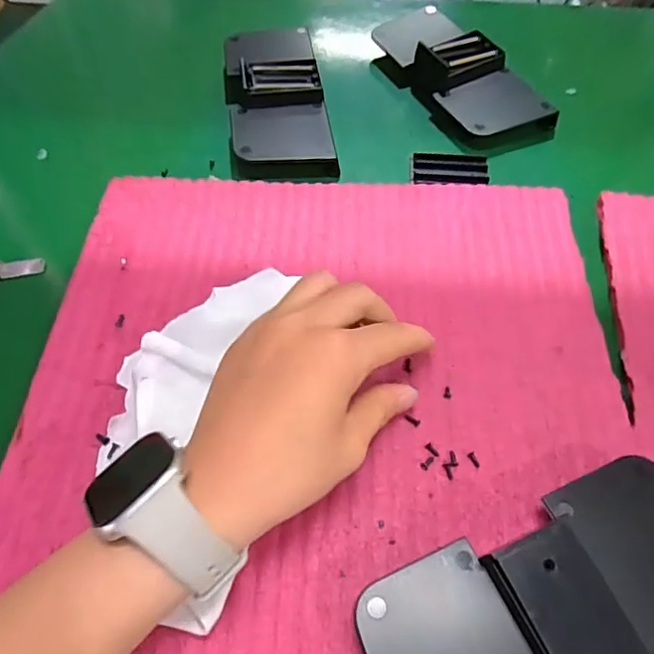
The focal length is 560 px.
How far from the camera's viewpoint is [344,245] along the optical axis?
0.356m

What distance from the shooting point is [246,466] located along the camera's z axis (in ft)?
0.697

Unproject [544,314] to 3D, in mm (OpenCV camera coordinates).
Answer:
(127, -7, 324)

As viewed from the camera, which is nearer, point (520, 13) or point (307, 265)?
point (307, 265)

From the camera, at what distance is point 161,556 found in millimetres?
198

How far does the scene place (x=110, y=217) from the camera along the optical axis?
0.364 m

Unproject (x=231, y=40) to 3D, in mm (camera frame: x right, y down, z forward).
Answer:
(-78, -233, 452)

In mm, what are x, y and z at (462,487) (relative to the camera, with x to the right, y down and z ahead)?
(67, 79, 273)

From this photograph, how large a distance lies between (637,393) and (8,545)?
12.81 inches

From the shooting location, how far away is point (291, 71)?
422mm

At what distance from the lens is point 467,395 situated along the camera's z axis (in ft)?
0.976

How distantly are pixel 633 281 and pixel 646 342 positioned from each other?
4.5 cm

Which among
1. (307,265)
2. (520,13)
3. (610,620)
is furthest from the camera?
(520,13)

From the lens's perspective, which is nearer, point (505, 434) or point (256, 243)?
point (505, 434)

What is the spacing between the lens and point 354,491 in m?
0.270

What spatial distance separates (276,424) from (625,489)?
0.543 feet

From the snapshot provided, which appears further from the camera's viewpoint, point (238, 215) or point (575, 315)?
point (238, 215)

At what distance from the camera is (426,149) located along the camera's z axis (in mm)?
408

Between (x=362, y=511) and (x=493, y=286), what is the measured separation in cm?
15.7

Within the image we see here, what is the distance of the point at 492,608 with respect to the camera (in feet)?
0.748

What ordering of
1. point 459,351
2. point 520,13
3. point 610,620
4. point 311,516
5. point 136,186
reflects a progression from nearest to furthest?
point 610,620 → point 311,516 → point 459,351 → point 136,186 → point 520,13

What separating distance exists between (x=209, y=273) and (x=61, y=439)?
0.125 metres

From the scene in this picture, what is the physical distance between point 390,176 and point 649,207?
0.572 feet
